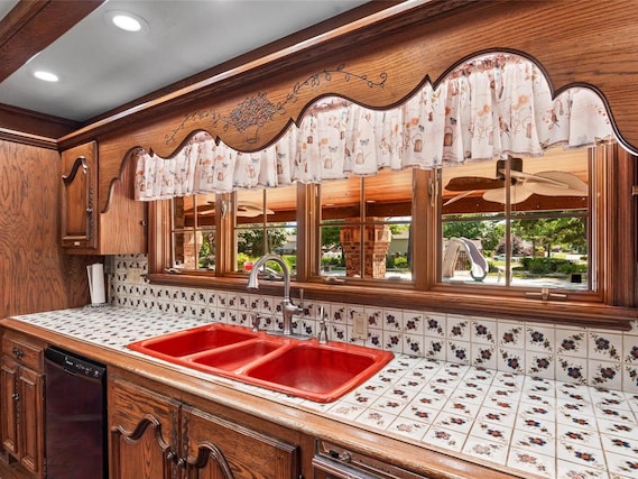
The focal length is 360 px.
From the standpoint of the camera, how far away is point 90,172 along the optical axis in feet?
7.71

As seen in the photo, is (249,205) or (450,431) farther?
(249,205)

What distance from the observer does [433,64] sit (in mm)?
1073

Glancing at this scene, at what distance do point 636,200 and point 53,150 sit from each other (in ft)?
10.8

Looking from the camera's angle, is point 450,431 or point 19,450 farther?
point 19,450

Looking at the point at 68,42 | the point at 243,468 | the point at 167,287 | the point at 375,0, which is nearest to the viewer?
the point at 243,468

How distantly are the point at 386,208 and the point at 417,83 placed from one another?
76 centimetres

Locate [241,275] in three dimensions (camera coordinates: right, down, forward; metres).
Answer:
(-0.48, 0.22, 2.27)

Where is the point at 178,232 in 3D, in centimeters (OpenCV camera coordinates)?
(-102, -5, 266)

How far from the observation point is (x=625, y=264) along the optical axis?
1.16 m

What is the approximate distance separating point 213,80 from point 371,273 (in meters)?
1.14

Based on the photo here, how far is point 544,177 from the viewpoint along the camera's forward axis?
1.39m

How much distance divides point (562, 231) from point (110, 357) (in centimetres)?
194

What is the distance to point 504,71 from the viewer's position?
1.21 m

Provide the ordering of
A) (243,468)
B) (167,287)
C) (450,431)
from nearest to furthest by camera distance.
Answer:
1. (450,431)
2. (243,468)
3. (167,287)

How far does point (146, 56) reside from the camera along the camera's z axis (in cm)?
205

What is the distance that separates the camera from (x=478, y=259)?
59.9 inches

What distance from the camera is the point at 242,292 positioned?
213 centimetres

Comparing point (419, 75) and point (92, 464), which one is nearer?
point (419, 75)

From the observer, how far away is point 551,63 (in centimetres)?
90

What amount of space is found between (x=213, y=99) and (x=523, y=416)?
1.62 m

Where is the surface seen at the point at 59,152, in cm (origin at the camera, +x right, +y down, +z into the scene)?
(-186, -63, 263)

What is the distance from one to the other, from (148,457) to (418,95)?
69.0 inches
